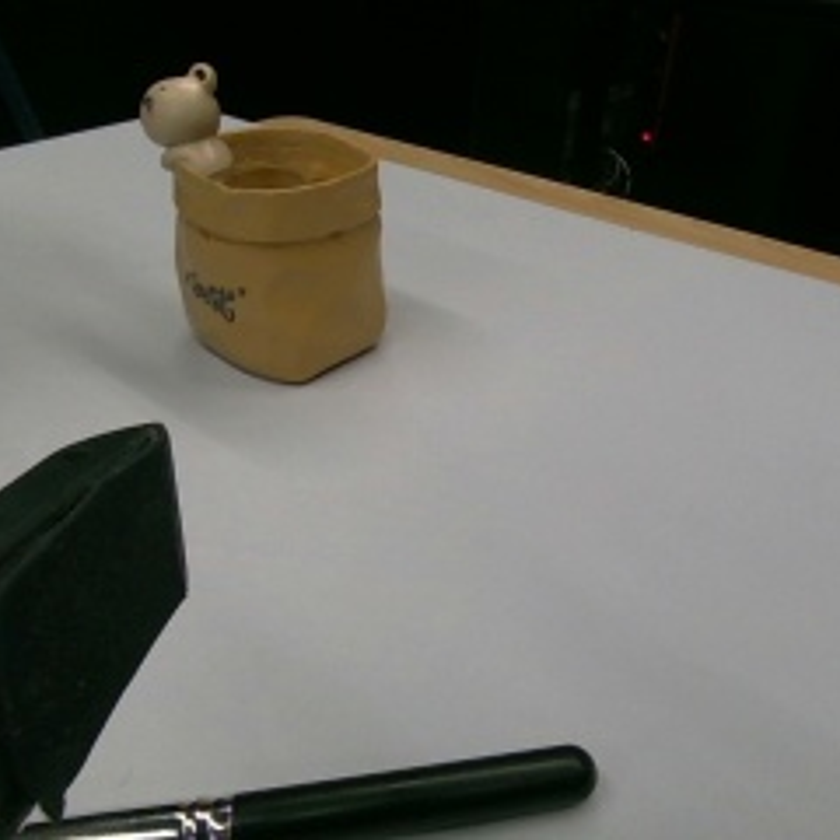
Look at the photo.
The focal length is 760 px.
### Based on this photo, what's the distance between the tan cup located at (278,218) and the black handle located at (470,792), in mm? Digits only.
187

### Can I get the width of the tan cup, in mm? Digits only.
76

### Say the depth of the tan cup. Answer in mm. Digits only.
255

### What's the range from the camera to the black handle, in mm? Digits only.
152

